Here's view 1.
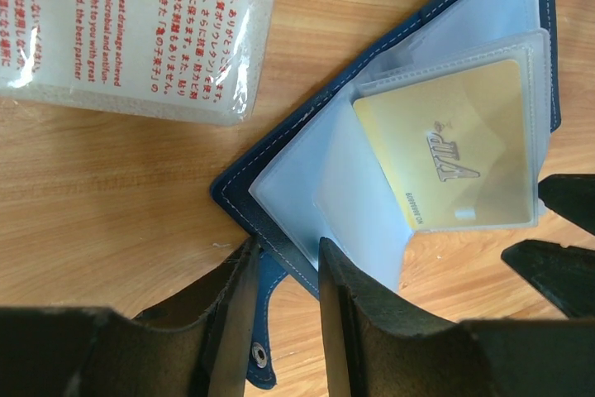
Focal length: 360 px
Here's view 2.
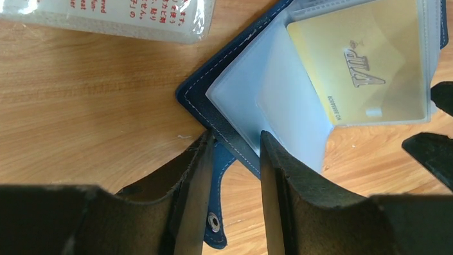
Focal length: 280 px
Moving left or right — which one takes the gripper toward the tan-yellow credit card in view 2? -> Right
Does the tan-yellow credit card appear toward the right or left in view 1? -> Right
